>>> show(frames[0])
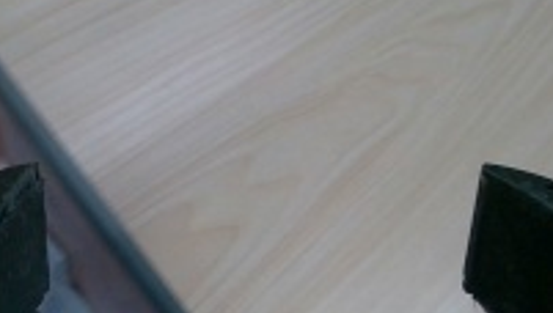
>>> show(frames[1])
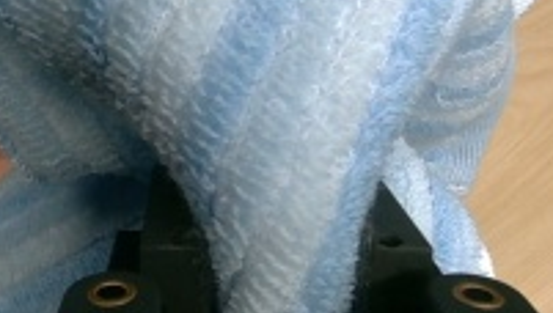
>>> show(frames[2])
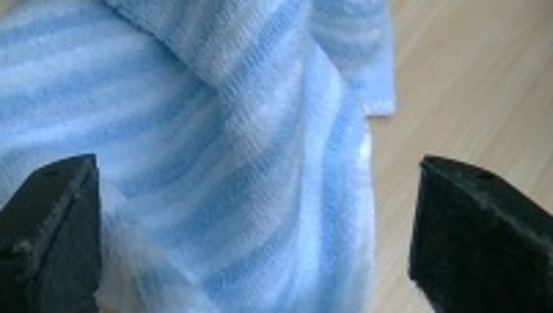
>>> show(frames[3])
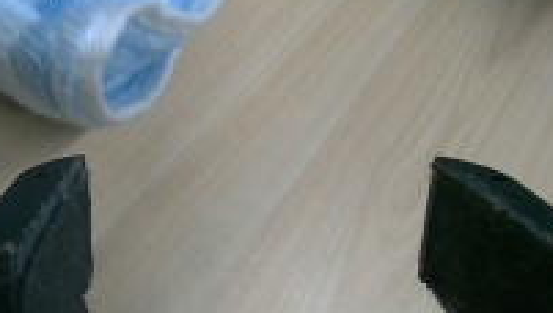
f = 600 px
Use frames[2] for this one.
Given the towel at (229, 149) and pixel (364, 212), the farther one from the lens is pixel (364, 212).
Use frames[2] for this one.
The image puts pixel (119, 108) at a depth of 178 mm.
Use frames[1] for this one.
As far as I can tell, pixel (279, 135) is 79 mm from the camera.
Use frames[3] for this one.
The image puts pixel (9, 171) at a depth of 152 mm.
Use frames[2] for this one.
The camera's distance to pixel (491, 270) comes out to 85 mm.
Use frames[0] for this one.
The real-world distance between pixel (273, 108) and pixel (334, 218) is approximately 63 mm.
